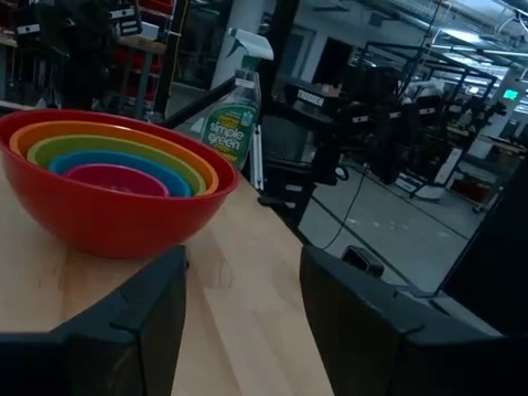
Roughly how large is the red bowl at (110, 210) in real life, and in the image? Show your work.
True span ≈ 19.9 cm
Edges: (3, 165), (220, 208)
Span in pixels = √((220 - 3)² + (208 - 165)²) = 221 px
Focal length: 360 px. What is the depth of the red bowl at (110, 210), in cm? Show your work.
Distance = focal length · true span / span in pixels = 360 · 19.9 / 221 = 32.4 cm
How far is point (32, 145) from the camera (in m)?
0.390
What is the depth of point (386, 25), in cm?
440.6
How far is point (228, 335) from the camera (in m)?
0.331
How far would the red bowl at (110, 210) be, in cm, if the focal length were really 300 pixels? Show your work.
Distance = focal length · true span / span in pixels = 300 · 19.9 / 221 = 27.0 cm
